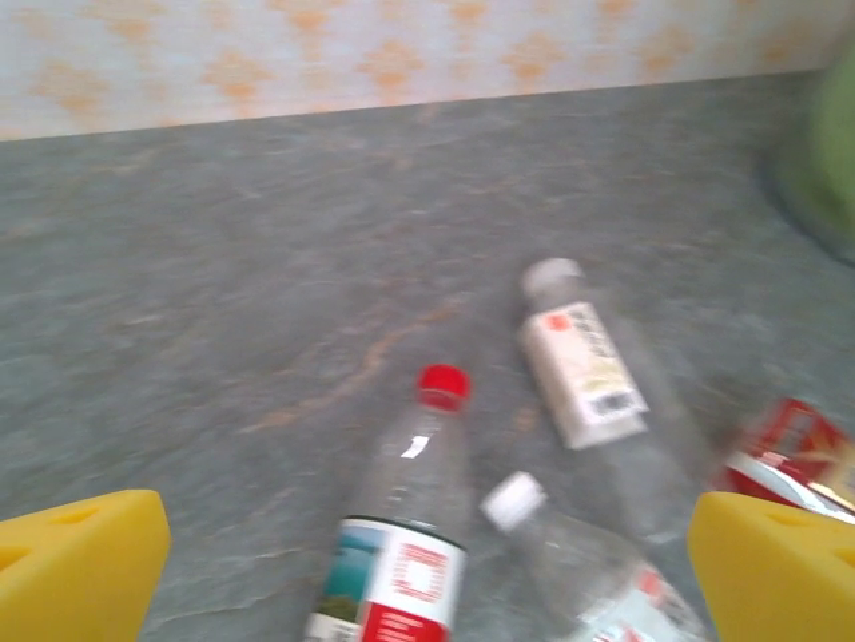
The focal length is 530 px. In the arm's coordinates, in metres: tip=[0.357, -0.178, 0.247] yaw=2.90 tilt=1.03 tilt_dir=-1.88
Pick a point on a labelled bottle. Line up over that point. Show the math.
Labelled bottle: at (393, 581)
Where the gripper would land: (393, 606)
Offset right in the image ≈ 0.001 m
Offset up in the image ≈ 0.010 m
Image right, in the arm's axes = (cos(yaw), sin(yaw)) = (cos(2.90), sin(2.90)) = (-0.971, 0.239)
Image up, in the arm's axes = (-sin(yaw), cos(yaw)) = (-0.239, -0.971)
Move = offset right × image right + offset up × image up = 0.001 × (-0.971, 0.239) + 0.010 × (-0.239, -0.971) = (-0.003, -0.009) m
Goal = tip + move = (0.357, -0.178) + (-0.003, -0.009) = (0.354, -0.187) m
Distance to move = √((-0.003)² + (-0.009)²) = 0.009 m
Lined up to begin with (within 0.02 m)? 0.009 < 0.02, so yes
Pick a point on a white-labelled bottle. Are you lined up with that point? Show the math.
White-labelled bottle: at (616, 407)
Where the gripper would land: (393, 606)
Offset right in the image ≈ 0.129 m
Offset up in the image ≈ 0.105 m
Image right, in the arm's axes = (cos(yaw), sin(yaw)) = (cos(2.90), sin(2.90)) = (-0.971, 0.239)
Image up, in the arm's axes = (-sin(yaw), cos(yaw)) = (-0.239, -0.971)
Move = offset right × image right + offset up × image up = 0.129 × (-0.971, 0.239) + 0.105 × (-0.239, -0.971) = (-0.150, -0.071) m
Goal = tip + move = (0.357, -0.178) + (-0.150, -0.071) = (0.207, -0.249) m
Distance to move = √((-0.150)² + (-0.071)²) = 0.166 m
Lined up (within 0.02 m)? 0.166 ≥ 0.02, so no
